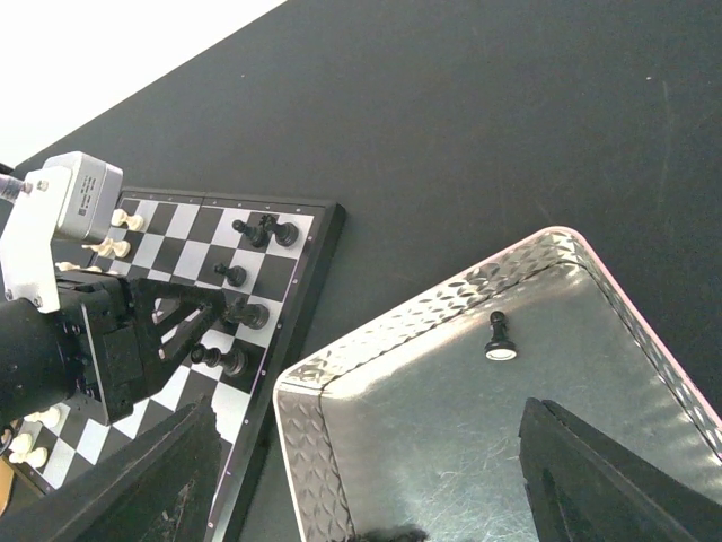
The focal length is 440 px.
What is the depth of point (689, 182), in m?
0.215
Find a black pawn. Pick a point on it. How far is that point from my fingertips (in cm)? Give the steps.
Where the fingertips would meet: pixel (369, 426), depth ≈ 9.6 cm
Black pawn: pixel (234, 273), depth ≈ 31.8 cm
Ahead = object depth - fingertip depth = 31.8 - 9.6 = 22.2 cm
Right of the fingertips ≈ -9.1 cm
Down from the fingertips ≈ -3.2 cm
Total distance = √(ahead² + right² + down²) = √(22.2² + (-9.1)² + (-3.2)²) = 24.2 cm
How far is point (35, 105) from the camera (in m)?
0.615
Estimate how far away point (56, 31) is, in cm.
51.1
